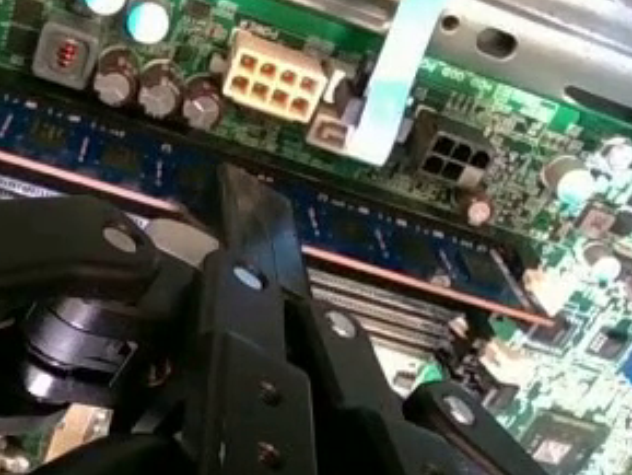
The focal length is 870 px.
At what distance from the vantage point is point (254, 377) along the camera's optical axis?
9.4cm

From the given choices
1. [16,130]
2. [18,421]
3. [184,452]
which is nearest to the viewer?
[184,452]

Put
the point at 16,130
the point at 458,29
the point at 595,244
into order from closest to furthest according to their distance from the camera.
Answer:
1. the point at 16,130
2. the point at 458,29
3. the point at 595,244

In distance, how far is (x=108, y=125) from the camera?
0.572 feet

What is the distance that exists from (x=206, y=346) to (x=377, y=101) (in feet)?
0.266

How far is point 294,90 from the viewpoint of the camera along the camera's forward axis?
0.170 meters

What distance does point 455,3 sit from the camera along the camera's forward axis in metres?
0.189

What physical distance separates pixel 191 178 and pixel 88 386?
6.8cm

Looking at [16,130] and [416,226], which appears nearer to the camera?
[16,130]

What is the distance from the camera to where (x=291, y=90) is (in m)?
0.170

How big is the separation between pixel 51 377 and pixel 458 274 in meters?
0.109

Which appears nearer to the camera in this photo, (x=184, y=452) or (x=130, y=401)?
(x=184, y=452)

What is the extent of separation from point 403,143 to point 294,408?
0.107 m

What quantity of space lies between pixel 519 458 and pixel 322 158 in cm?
8.9

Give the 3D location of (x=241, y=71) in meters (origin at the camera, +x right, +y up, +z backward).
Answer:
(-0.015, 0.032, -0.167)

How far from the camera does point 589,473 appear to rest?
250 mm

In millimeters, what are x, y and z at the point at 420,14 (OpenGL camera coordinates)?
(19, 41, -165)

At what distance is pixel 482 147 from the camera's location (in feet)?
0.603

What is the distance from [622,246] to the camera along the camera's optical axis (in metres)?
0.213

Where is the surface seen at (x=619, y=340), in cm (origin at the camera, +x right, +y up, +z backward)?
(7.5, -2.6, -22.6)

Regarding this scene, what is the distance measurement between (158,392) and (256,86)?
8.6cm

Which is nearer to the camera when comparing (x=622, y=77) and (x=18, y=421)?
(x=18, y=421)

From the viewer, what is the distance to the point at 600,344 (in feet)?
0.741
